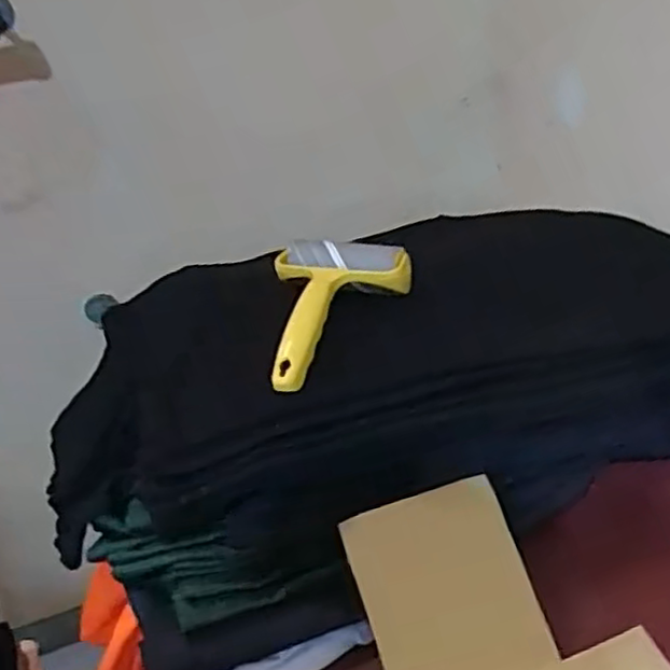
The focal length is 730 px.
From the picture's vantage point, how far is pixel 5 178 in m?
1.10

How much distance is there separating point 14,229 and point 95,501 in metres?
0.68

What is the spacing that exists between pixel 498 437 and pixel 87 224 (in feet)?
2.67

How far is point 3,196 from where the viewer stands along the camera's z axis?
112.1 cm

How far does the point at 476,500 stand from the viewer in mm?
566

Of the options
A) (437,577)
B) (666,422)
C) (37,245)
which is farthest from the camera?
(37,245)

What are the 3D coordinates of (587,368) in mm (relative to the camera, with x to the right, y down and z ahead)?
(203, 27, 576)

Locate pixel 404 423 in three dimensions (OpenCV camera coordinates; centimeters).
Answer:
(5.3, 6.8, 55.6)

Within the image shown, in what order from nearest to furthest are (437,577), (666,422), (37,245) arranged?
(437,577), (666,422), (37,245)

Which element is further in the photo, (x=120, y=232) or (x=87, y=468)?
(x=120, y=232)

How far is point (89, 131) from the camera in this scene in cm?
105.5

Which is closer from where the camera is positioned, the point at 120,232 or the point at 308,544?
the point at 308,544

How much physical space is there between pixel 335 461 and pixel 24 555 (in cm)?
94.1

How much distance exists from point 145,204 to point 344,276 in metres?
0.62

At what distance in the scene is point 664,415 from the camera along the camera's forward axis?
2.041ft

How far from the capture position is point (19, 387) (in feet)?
3.93

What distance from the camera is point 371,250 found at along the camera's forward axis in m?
0.67

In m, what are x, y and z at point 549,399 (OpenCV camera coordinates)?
(0.172, 0.051, 0.576)

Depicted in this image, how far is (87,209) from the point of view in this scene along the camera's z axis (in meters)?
1.14

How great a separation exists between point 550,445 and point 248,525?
253 mm

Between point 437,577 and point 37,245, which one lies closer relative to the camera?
point 437,577

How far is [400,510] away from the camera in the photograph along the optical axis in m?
0.56

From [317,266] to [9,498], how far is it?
2.891 feet
